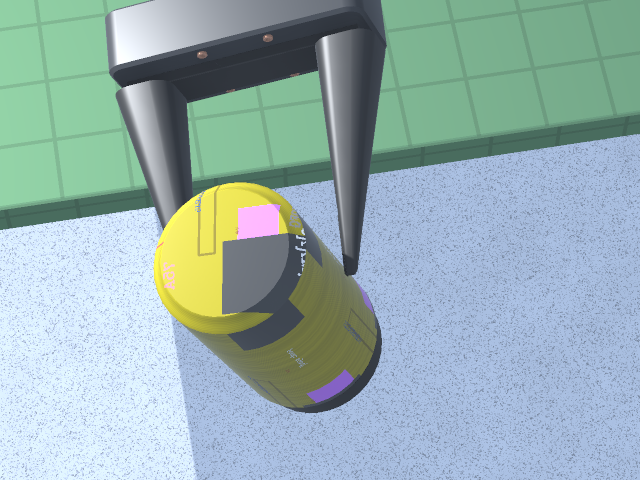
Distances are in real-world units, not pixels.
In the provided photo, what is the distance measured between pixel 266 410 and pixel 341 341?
1.137m

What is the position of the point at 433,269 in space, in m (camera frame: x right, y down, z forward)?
(0.111, 0.029, 2.292)

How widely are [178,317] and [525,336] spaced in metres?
1.243

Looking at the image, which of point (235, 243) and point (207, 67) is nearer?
point (235, 243)

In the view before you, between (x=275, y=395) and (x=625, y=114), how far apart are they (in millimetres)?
499

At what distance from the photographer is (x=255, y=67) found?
1.147 m

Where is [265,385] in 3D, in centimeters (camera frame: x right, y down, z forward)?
(-2.6, 6.8, 110.4)

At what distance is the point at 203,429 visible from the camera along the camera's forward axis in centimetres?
221.4

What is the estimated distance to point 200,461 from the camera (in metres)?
2.199

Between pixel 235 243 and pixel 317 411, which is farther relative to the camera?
pixel 317 411

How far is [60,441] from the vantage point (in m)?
2.209

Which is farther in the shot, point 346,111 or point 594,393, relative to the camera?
point 594,393

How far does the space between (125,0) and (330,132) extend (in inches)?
19.61

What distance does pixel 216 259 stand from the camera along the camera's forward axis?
1043mm

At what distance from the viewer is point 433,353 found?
88.57 inches

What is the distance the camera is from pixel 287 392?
1110 mm

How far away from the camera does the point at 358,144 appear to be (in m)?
1.109
